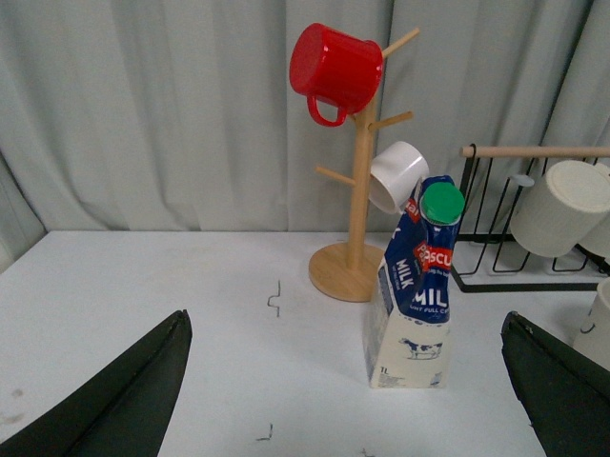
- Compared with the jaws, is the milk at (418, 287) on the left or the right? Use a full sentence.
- To grasp the milk at (418, 287), the jaws have to slide right.
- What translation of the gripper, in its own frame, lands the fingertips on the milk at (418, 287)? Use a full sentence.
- The TCP reaches the milk at (418, 287) after a tool-frame translation of 8.0 cm to the right, 11.5 cm down and 15.9 cm forward.
